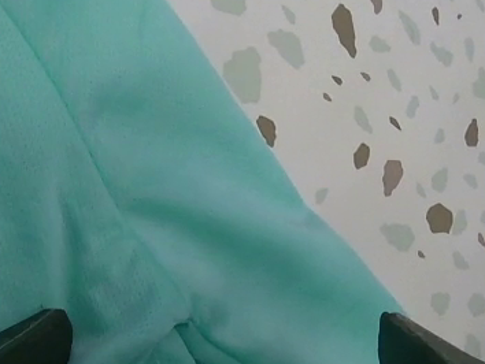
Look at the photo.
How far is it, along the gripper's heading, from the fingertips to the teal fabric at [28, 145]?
3.2 cm.
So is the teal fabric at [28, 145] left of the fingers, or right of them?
Left.
